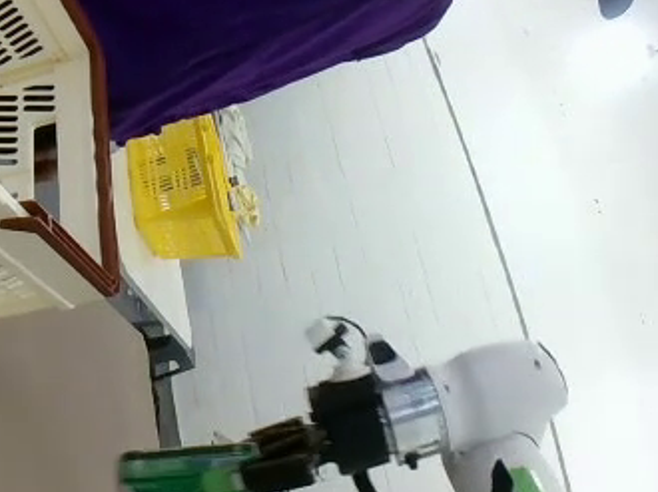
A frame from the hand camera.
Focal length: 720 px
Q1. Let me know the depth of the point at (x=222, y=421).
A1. 14.3 ft.

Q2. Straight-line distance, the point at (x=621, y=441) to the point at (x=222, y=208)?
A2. 10.8 ft.

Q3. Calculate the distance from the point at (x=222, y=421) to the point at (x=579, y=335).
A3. 7.4 ft.

